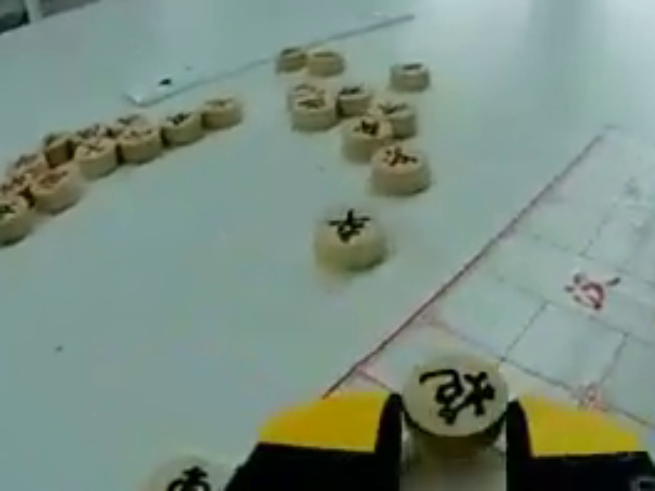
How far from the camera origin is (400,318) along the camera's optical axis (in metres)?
0.172

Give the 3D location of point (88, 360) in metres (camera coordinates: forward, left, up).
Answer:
(0.167, 0.084, -0.042)

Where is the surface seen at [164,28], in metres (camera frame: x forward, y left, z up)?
(0.550, 0.197, 0.238)

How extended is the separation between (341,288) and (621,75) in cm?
29.6

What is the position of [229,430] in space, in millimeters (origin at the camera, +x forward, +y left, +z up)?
(143, 30, -53)

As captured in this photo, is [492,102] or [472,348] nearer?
[472,348]

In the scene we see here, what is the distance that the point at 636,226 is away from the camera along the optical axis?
192 millimetres

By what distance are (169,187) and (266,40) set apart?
254 mm

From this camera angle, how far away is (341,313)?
177mm

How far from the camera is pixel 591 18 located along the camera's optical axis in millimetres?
477

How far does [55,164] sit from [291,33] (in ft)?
0.898

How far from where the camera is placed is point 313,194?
0.782 ft

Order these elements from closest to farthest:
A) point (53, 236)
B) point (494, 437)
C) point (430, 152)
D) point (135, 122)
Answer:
point (494, 437) < point (53, 236) < point (430, 152) < point (135, 122)

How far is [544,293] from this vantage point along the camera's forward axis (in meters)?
0.172

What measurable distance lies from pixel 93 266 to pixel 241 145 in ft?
0.375

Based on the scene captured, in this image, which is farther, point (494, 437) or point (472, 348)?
point (472, 348)

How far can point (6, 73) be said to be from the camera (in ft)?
1.610

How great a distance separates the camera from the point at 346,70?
0.374 metres

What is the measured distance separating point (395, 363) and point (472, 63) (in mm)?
289

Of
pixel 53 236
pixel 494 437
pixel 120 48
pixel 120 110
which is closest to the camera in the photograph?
pixel 494 437

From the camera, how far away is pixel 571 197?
0.216 metres

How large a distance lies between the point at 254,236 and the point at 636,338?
5.91 inches

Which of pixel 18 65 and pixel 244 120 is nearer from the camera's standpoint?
pixel 244 120
